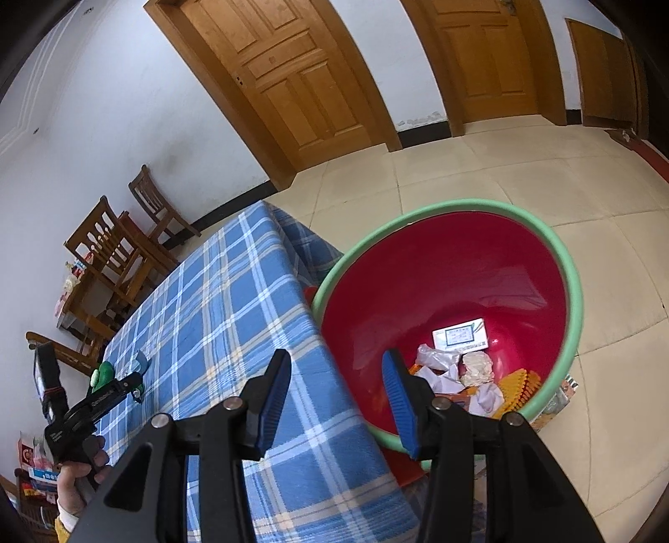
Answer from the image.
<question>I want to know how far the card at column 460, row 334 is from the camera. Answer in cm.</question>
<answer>37.6 centimetres.</answer>
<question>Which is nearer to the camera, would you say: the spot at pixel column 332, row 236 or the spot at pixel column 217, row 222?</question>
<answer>The spot at pixel column 332, row 236.</answer>
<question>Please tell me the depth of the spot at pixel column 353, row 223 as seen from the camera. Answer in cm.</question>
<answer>120.8 centimetres.</answer>
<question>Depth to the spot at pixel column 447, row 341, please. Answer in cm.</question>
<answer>38.4 centimetres.</answer>
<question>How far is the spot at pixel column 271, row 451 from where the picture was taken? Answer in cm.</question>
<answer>14.9 centimetres.</answer>
